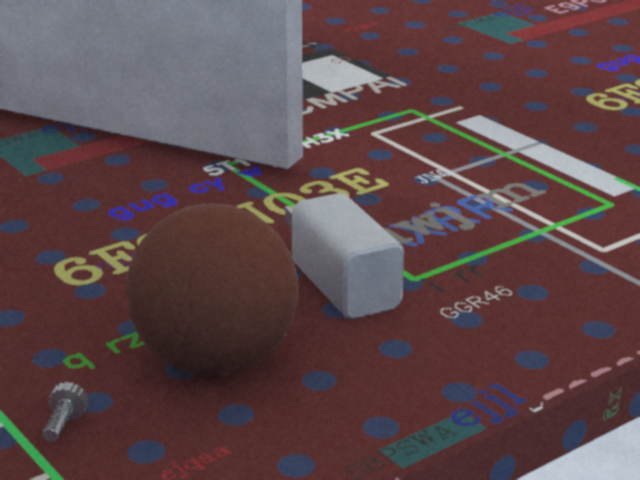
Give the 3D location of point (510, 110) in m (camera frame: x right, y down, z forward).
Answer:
(0.093, -0.064, 0.654)

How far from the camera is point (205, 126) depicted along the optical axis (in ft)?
1.936

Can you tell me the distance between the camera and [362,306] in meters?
0.477

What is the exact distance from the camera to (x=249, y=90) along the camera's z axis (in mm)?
571

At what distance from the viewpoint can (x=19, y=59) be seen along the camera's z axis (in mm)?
622

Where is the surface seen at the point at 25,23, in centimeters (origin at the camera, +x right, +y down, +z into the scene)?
(-13.5, -9.9, 61.2)

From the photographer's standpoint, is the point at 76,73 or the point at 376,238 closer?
the point at 376,238

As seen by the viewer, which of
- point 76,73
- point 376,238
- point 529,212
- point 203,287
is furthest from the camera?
point 76,73

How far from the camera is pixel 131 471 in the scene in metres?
0.400

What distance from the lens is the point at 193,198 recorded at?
56.7cm

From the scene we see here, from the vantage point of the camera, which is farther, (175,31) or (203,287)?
(175,31)

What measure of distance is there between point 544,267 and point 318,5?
33.8 centimetres

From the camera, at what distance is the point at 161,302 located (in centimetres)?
41.6

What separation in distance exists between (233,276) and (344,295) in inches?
2.70

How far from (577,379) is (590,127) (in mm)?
220

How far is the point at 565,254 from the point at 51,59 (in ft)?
0.833

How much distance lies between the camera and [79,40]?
1.974 feet
